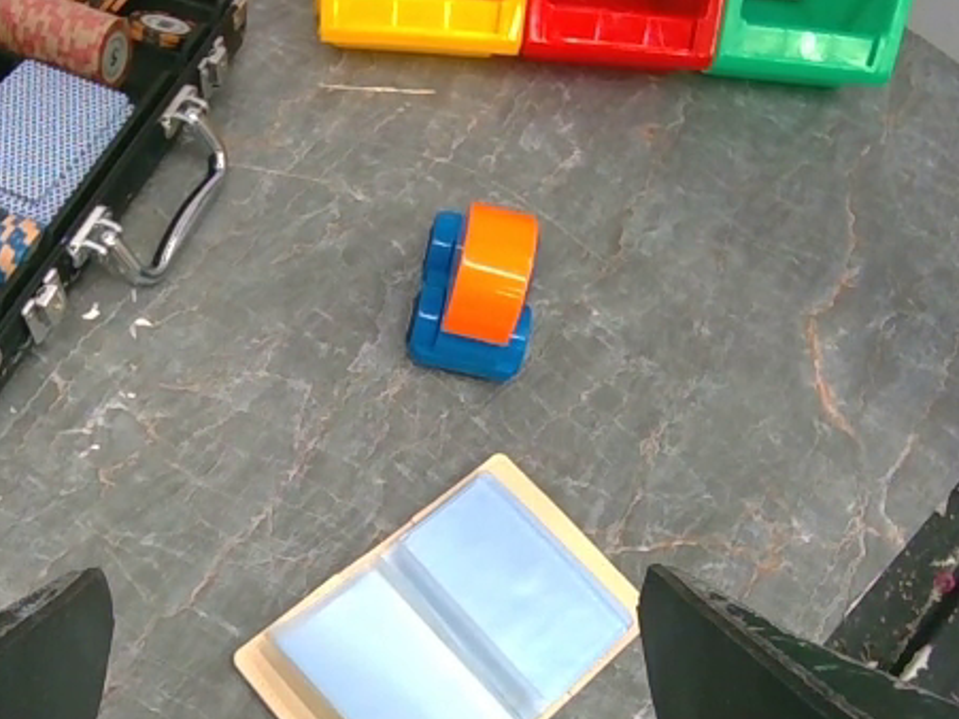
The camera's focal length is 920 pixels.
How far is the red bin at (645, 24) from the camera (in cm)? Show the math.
Physical size ≈ 11.6 cm
Edge pixels: (528, 14), (719, 14)
Size in the image = 719 − 528 = 191 px
Distance from the camera = focal length × physical size ÷ size in the image = 920 × 11.6 ÷ 191 = 55.9 cm
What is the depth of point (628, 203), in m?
0.536
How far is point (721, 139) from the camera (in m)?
0.573
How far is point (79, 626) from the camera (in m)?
0.132
